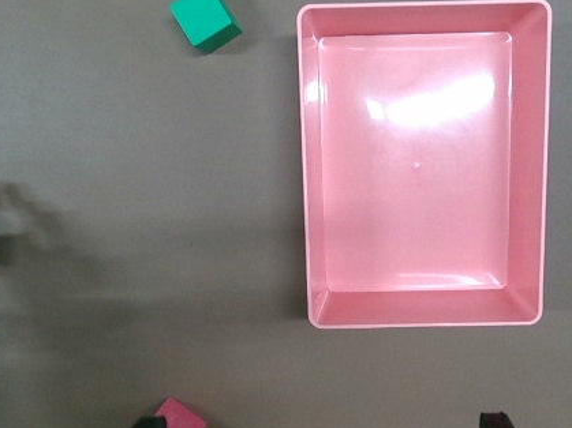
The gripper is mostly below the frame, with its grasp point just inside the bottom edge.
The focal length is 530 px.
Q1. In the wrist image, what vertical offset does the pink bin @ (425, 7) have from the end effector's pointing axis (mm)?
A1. up: 232

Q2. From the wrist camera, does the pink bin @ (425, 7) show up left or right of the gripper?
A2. right

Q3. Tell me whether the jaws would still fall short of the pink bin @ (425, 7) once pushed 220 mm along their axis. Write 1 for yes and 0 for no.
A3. 1

